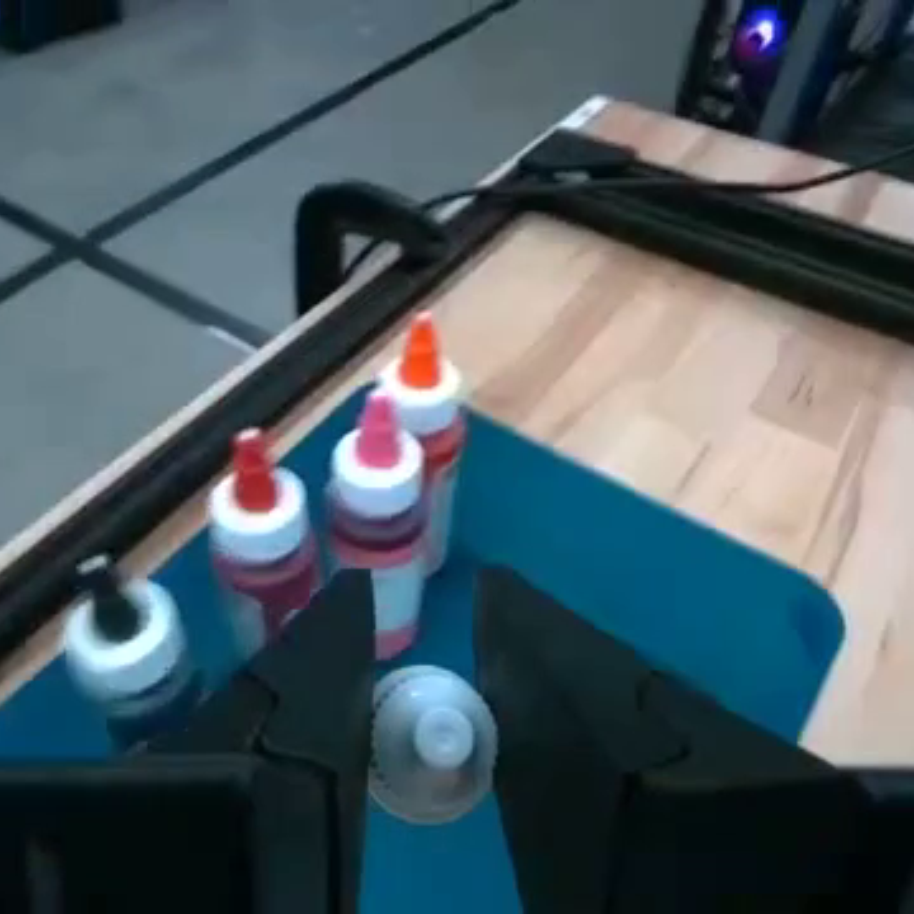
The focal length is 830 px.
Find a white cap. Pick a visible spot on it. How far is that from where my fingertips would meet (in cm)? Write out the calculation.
Where the fingertips would meet: pixel (432, 609), depth ≈ 11.0 cm
White cap: pixel (123, 668), depth ≈ 20.4 cm
Ahead = object depth - fingertip depth = 20.4 - 11.0 = 9.4 cm
Right of the fingertips ≈ -6.8 cm
Down from the fingertips ≈ 3.2 cm
Distance = sqrt(ahead^2 + right^2 + down^2) = sqrt(9.4^2 + (-6.8)^2 + 3.2^2) = 12.0 cm
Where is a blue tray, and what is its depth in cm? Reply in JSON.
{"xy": [724, 613], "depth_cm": 28.3}
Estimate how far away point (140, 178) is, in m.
2.159
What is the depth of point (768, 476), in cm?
38.3
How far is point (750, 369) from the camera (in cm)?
43.5
